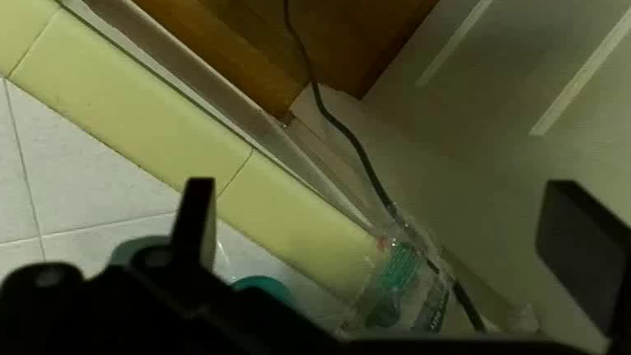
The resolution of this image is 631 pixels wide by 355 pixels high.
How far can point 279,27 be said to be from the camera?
1.15 m

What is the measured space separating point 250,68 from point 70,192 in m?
0.80

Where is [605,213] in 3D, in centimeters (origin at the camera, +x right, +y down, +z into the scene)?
(6.5, 0.8, 14.5)

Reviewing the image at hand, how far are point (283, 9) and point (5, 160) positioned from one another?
0.84 metres

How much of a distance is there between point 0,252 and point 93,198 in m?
0.07

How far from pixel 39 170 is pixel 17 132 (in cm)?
2.8

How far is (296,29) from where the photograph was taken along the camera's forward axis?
1143 millimetres

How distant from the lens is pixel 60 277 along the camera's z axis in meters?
0.10

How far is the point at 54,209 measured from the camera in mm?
388

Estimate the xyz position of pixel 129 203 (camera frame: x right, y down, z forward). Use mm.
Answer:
(-126, 17, 403)

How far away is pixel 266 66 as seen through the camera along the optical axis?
116.2cm

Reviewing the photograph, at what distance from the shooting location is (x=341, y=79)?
1.20m

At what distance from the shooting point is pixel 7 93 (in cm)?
35.7

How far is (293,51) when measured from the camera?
3.833 feet

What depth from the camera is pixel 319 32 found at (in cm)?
115.8

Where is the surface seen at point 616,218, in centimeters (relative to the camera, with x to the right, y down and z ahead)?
(6.7, 0.9, 14.3)
